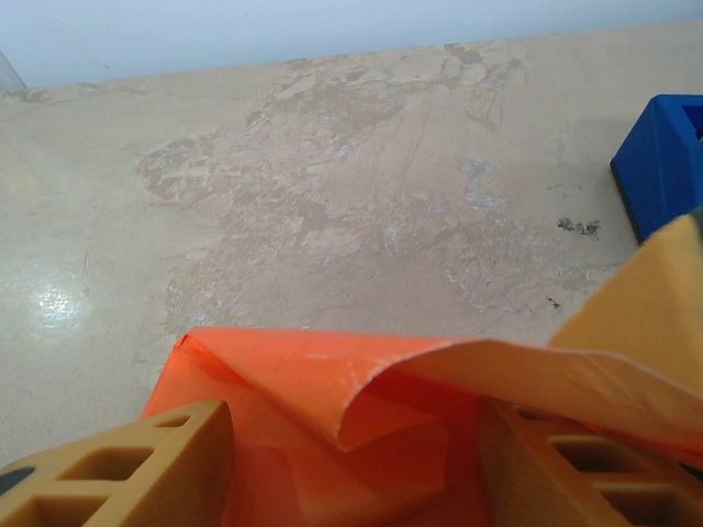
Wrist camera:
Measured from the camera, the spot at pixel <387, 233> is 0.318 m away.
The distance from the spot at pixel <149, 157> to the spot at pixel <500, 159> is 0.303 m.
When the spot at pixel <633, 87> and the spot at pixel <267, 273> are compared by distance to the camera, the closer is the spot at pixel <267, 273>.
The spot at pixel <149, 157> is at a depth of 0.374 m.
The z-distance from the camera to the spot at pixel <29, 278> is 0.304 m.
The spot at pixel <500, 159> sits 0.359 m from the camera.
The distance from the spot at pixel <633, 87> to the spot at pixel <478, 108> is 0.158 m.
